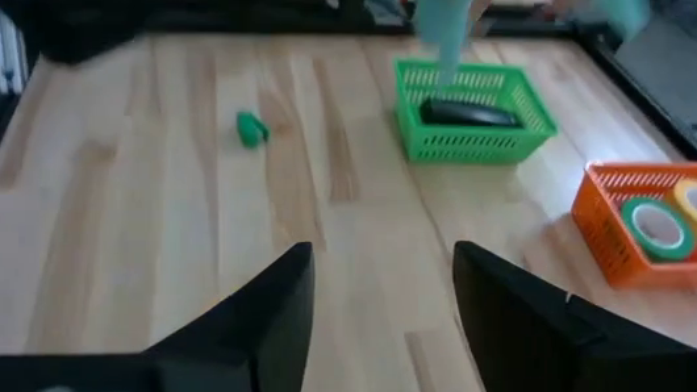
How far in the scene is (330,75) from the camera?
1.683 ft

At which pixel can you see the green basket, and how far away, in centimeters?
[513,136], 40.6 centimeters

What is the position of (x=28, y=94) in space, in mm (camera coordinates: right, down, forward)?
(-322, -102, 428)

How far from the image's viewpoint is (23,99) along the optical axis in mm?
423

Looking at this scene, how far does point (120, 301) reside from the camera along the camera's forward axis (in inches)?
12.07

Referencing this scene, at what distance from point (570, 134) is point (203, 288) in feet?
1.431

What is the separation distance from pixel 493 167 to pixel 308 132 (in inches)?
7.76

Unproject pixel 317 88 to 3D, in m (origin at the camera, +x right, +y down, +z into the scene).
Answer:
(-0.036, -0.124, 0.495)

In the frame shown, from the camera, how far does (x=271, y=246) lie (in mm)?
352

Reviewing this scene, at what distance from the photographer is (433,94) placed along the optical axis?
1.589ft

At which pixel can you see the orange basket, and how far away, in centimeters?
[605, 240], 36.8 centimeters

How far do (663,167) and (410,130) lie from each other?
9.56 inches

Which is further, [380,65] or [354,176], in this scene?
[380,65]

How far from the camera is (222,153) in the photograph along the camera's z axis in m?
0.412

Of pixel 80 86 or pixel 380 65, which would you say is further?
pixel 380 65

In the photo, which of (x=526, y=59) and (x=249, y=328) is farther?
(x=526, y=59)

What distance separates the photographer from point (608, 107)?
1.805 ft

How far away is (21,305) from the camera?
0.295 meters

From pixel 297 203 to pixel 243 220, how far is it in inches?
1.96
